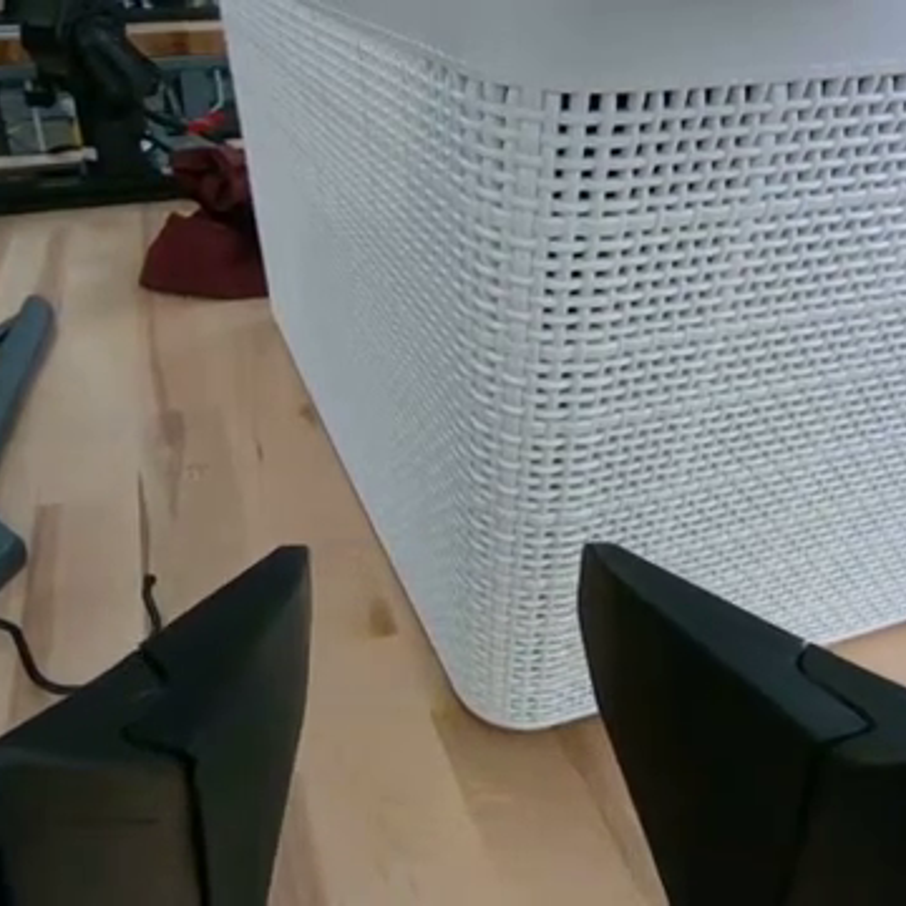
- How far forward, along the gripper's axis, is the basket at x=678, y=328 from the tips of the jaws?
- About 3.0 inches
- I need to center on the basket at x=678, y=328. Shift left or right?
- Right
